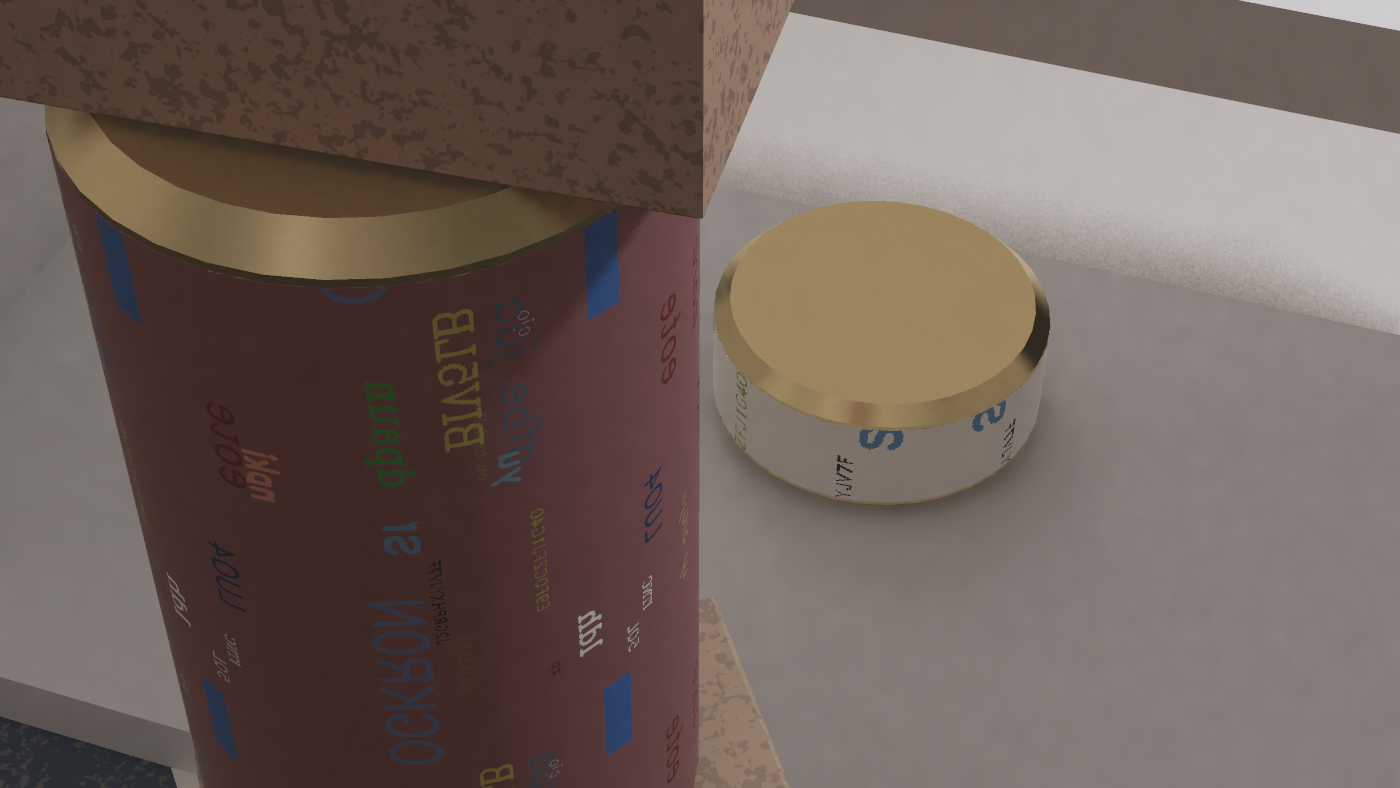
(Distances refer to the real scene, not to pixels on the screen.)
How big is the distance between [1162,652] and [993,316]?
0.094 m

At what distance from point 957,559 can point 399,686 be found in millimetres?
334

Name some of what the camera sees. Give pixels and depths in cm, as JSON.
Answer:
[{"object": "can", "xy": [879, 352], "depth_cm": 57.7}]

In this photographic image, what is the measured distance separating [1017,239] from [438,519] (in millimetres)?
469

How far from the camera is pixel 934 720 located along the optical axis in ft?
1.769

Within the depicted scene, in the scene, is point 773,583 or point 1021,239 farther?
point 1021,239

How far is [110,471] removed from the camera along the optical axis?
1.955ft

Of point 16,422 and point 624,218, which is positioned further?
point 16,422

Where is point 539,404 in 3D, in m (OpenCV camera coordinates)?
(-0.016, 0.001, 0.232)

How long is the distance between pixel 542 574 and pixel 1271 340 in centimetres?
42.0

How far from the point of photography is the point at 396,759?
0.264 m

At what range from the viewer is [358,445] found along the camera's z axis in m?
0.230

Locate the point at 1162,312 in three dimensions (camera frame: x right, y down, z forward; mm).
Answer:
(126, -22, 640)

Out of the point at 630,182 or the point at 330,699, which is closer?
the point at 630,182

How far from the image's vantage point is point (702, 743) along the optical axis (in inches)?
12.75

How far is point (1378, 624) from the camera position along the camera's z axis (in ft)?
1.838

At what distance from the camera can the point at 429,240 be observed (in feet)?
0.707

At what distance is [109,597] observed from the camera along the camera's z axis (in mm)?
566
